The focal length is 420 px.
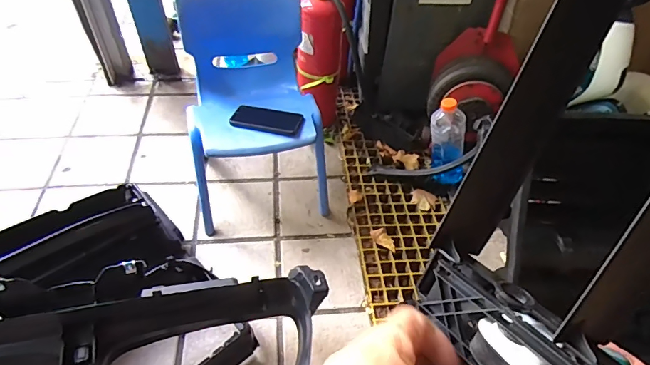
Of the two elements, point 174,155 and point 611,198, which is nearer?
point 611,198

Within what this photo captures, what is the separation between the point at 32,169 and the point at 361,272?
0.987 metres

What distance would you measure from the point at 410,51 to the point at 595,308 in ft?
2.874

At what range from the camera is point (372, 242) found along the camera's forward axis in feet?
3.671

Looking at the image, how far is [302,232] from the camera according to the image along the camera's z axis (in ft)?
3.688

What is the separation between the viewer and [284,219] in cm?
115.5

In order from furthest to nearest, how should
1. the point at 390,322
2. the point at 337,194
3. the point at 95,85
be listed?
1. the point at 95,85
2. the point at 337,194
3. the point at 390,322

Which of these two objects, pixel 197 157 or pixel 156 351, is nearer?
pixel 156 351

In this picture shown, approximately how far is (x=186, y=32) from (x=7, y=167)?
711mm

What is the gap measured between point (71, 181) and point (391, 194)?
36.42 inches

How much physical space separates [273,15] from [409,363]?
956 millimetres

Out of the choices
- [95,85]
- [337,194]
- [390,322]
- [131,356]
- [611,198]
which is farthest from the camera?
[95,85]

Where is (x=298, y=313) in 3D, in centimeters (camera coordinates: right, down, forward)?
(-5.2, 25.6, 81.6)

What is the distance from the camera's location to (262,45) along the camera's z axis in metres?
1.075

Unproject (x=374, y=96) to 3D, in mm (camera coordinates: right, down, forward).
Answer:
(165, -288, 1401)

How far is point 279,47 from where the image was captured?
1.073 metres

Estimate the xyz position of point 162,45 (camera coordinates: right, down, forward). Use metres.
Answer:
(-0.590, -0.499, 1.533)

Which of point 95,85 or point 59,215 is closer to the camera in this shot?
point 59,215

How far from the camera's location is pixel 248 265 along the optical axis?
39.85 inches

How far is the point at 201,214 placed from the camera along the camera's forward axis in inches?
43.97

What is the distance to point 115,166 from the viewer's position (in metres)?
1.247

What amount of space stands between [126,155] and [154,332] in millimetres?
655

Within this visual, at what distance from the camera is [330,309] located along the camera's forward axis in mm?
982
